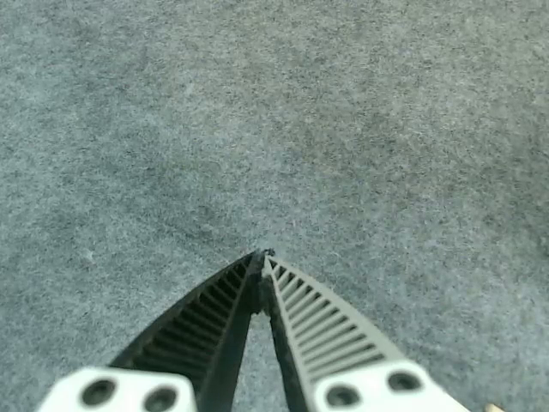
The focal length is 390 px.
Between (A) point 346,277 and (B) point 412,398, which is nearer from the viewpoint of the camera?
(B) point 412,398

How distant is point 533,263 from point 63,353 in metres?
0.237

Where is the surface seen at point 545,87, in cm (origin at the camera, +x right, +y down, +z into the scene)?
(17.4, -7.5, 24.9)

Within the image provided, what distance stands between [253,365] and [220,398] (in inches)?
3.79

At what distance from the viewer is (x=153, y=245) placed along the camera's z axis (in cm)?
19.6

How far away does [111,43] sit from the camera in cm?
23.9

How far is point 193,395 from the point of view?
70 millimetres

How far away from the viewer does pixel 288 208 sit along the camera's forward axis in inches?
8.17

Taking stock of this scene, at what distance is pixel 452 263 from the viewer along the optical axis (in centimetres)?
20.3

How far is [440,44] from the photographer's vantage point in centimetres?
25.6

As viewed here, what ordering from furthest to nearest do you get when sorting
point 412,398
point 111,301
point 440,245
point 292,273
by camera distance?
point 440,245 → point 111,301 → point 292,273 → point 412,398

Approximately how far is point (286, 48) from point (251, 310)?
184 millimetres

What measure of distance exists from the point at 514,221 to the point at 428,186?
5.0cm

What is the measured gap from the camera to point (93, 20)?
244 mm

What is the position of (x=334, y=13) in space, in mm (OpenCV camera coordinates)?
(41, -127, 259)

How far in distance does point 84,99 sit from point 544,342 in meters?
0.277

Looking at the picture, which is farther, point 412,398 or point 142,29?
point 142,29

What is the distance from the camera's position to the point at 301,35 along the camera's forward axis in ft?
0.823

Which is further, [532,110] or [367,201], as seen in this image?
[532,110]

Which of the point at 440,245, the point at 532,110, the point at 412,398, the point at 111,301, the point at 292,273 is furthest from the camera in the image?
the point at 532,110

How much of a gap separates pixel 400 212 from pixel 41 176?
19.2 cm

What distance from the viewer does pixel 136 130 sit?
0.219m

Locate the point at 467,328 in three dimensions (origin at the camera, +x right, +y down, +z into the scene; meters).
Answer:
(0.095, 0.061, 0.192)
